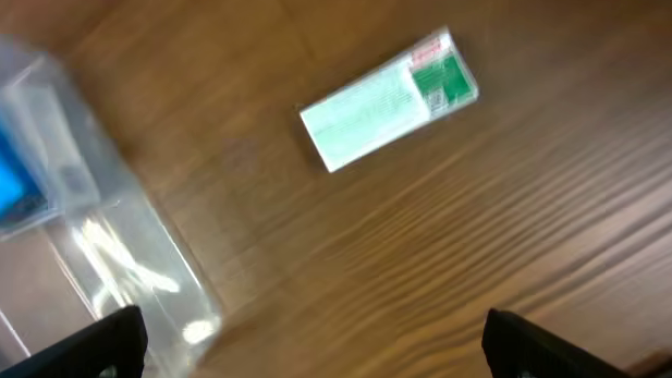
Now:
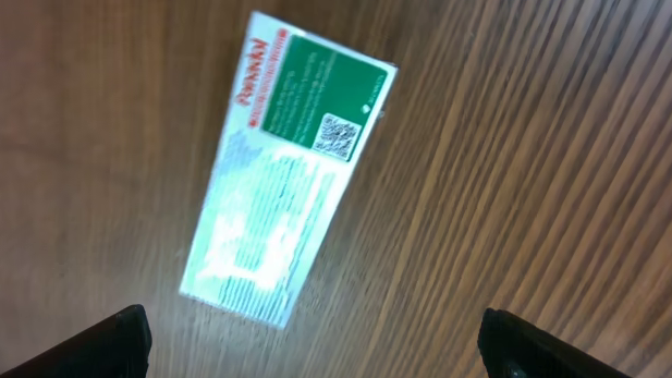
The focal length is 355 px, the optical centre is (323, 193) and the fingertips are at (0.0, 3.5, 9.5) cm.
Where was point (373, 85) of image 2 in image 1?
[462, 92]
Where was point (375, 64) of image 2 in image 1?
[470, 86]
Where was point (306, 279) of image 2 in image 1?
[368, 153]
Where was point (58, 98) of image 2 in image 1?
out of view
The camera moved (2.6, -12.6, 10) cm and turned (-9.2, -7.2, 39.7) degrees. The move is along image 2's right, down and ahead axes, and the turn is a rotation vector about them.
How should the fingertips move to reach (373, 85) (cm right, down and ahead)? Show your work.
In image 1: (462, 92)
Lens distortion: small
Corrected for the turn = (462, 92) rotated by (9.2, 7.2, -39.7) degrees = (394, -67)
Disparity in y = -67 - 85 = -152 px
Pixels from centre = -67 - 193 = -260 px
Depth = (focal length * move down - pixels from centre * move ahead) / disparity = (355 * (-12.6) - (-260) * 10) / (-152) = (-4473 - (-2600)) / (-152) = -1873 / (-152) = 12.3 cm
Right of the camera = (x - centre x) * depth / focal length = (373 - 323) * 12.3 / 355 = 1.7 cm
Down from the camera = (y - centre y) * depth / focal length = (85 - 193) * 12.3 / 355 = -3.7 cm
From the fingertips = (right, down, depth) - fingertips = (1.7, -3.7, 12.3) - (0.0, 3.5, 9.5) = (1.7, -7.2, 2.8) cm
Between the fingers? no
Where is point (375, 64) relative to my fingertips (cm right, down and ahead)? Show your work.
In image 1: (470, 86)
Lens distortion: small
Corrected for the turn = (470, 86) rotated by (9.2, 7.2, -39.7) degrees = (397, -80)
Disparity in y = -80 - 64 = -144 px
Pixels from centre = -80 - 193 = -273 px
Depth = (focal length * move down - pixels from centre * move ahead) / disparity = (355 * (-12.6) - (-273) * 10) / (-144) = (-4473 - (-2730)) / (-144) = -1743 / (-144) = 12.1 cm
Right of the camera = (x - centre x) * depth / focal length = (375 - 323) * 12.1 / 355 = 1.8 cm
Down from the camera = (y - centre y) * depth / focal length = (64 - 193) * 12.1 / 355 = -4.4 cm
From the fingertips = (right, down, depth) - fingertips = (1.8, -4.4, 12.1) - (0.0, 3.5, 9.5) = (1.8, -7.9, 2.6) cm
Between the fingers? no
